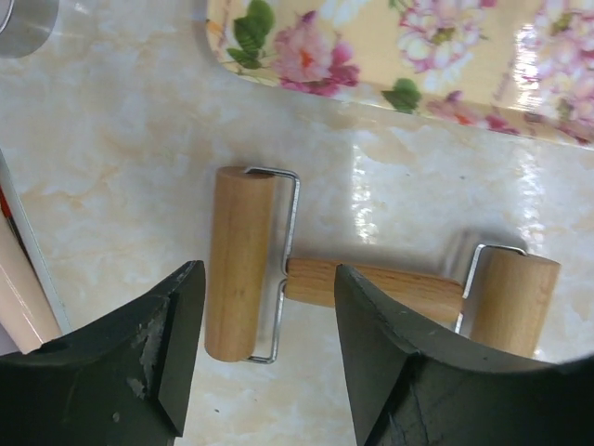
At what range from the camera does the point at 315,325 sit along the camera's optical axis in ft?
0.802

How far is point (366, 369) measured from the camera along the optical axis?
101 millimetres

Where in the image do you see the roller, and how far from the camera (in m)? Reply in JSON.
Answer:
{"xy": [409, 287], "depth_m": 0.211}

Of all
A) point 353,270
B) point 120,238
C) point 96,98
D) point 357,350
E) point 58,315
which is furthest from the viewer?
point 58,315

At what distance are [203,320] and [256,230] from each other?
72mm

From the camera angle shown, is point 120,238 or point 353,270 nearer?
point 353,270

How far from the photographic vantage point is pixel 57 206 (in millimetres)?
225

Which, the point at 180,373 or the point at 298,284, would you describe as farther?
the point at 298,284

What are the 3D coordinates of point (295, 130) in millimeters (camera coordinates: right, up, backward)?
(-1, 48, -208)

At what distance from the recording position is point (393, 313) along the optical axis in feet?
0.321

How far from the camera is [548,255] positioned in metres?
0.227

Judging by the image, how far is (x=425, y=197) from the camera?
0.716ft

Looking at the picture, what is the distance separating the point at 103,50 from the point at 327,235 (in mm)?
153

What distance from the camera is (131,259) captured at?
234 mm

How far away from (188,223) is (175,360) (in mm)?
131

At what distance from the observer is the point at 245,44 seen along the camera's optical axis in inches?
7.58

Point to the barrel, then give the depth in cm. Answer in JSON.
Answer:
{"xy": [239, 260], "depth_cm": 20.2}

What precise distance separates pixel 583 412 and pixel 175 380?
0.092 m

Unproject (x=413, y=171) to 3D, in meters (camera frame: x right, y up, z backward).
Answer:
(0.060, 0.027, -0.214)
